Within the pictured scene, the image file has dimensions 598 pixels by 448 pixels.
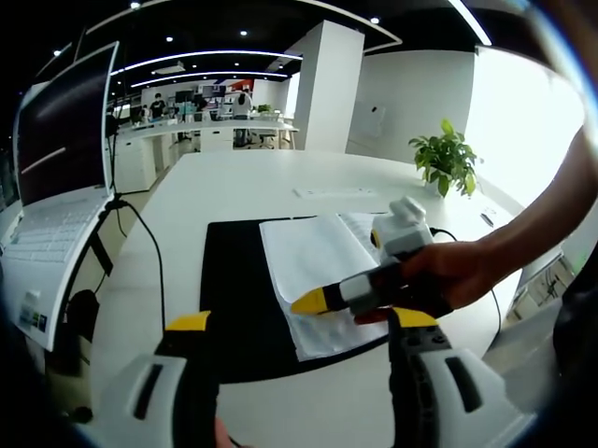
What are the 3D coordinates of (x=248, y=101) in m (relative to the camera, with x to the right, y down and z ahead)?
(-1.225, -2.815, 3.773)

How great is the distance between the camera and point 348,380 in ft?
0.560

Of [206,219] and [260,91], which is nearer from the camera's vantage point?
[206,219]

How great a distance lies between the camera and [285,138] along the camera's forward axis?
3.571m

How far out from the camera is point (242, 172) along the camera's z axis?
682 mm

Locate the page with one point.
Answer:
(313, 257)

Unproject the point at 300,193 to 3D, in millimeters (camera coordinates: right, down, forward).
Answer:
(-3, -88, 573)

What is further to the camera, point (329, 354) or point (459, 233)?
point (459, 233)

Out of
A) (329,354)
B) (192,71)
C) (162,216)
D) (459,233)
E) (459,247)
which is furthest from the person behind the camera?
(192,71)

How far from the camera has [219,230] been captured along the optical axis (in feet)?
1.249

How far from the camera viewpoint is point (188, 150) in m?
3.717

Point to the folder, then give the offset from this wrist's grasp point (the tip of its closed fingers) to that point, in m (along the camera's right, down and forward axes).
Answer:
(234,290), offset (-0.100, 0.039, 0.149)

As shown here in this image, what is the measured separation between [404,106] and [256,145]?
123.79 inches

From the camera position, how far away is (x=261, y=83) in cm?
552.1

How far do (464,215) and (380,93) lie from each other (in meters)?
3.036

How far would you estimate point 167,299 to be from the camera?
22.4cm

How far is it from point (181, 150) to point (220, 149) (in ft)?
8.347

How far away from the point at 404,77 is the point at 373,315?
3492 millimetres

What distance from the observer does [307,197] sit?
556 millimetres
